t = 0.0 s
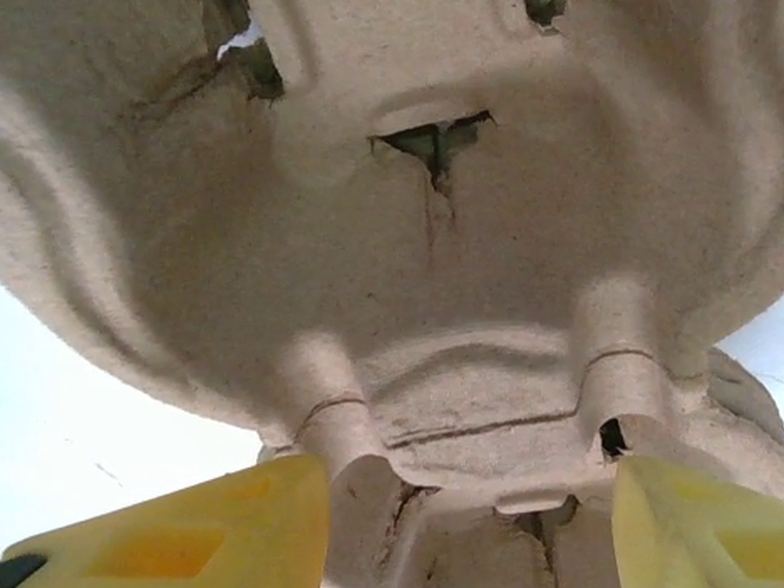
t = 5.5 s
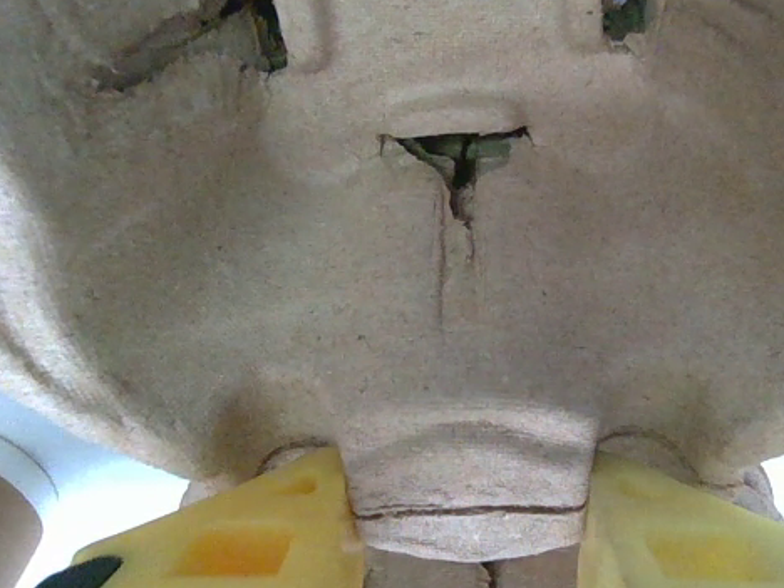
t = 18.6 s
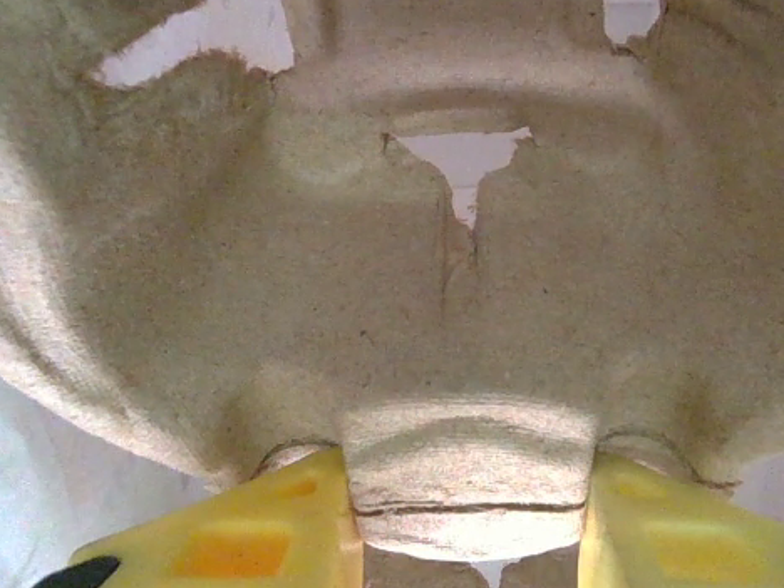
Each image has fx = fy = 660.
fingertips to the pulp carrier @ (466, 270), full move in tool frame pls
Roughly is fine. Left 0 cm, up 3 cm, forward 1 cm.
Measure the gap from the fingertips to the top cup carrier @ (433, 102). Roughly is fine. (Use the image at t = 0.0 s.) Approx. 7 cm.
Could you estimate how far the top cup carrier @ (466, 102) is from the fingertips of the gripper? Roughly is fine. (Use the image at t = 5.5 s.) Approx. 5 cm.
